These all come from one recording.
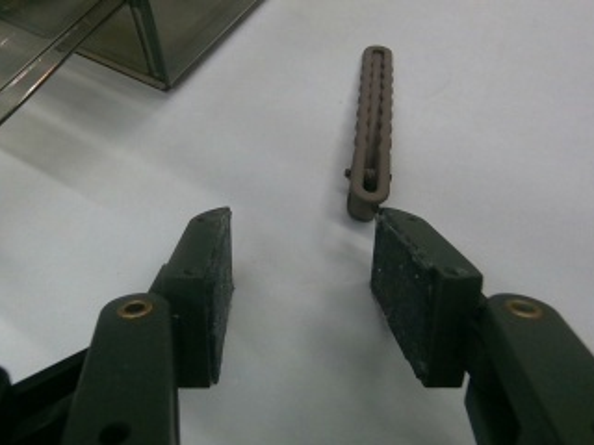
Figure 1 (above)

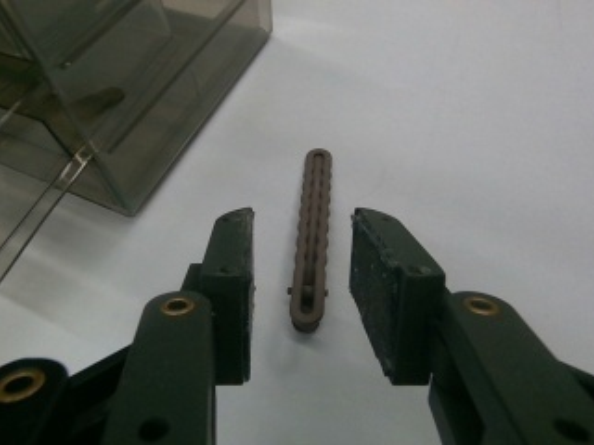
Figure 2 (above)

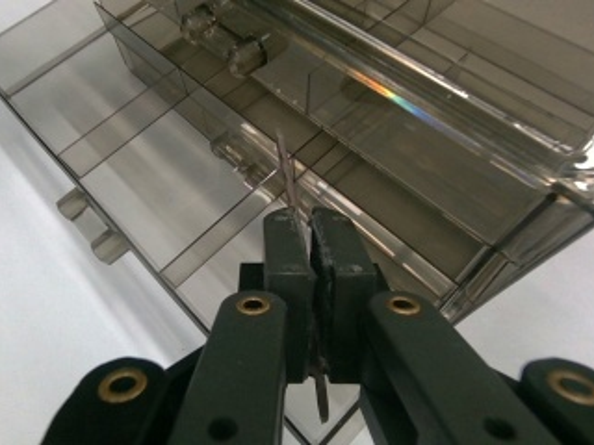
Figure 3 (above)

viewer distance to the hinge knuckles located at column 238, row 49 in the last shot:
5.0 inches.
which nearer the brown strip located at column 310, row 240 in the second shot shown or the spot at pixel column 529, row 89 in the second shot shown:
The brown strip located at column 310, row 240 in the second shot shown.
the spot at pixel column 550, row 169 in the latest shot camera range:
3.5 inches.
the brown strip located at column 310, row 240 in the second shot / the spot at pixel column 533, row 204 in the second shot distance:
3.5 inches.
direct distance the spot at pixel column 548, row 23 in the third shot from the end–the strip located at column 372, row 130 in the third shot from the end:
4.3 inches.
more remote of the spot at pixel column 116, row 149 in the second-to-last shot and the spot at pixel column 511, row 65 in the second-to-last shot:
The spot at pixel column 511, row 65 in the second-to-last shot.
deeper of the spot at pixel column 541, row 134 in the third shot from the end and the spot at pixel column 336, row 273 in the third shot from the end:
The spot at pixel column 541, row 134 in the third shot from the end.
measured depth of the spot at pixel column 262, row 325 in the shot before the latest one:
5.3 inches.
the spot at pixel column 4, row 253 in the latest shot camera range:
7.5 inches.
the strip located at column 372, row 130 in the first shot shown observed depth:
5.0 inches.
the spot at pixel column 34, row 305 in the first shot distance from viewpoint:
4.0 inches.
